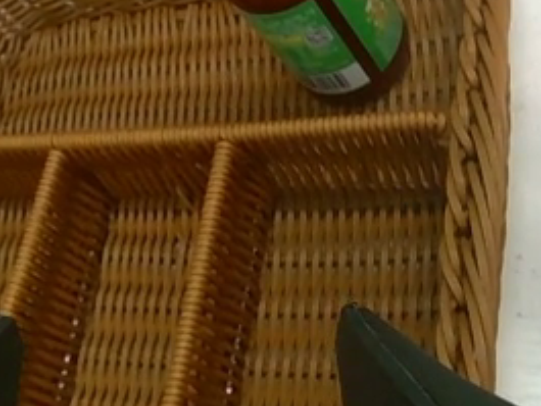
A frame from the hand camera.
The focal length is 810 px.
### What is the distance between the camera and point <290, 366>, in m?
Point <290, 366> sits about 0.324 meters away.

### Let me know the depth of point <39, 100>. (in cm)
That's 44.1 centimeters.

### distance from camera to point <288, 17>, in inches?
Around 11.7 inches.

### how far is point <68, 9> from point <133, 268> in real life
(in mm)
Roughly 165 millimeters.

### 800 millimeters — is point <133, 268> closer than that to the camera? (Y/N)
Y.

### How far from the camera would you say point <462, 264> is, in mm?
I'd say 260 millimeters.

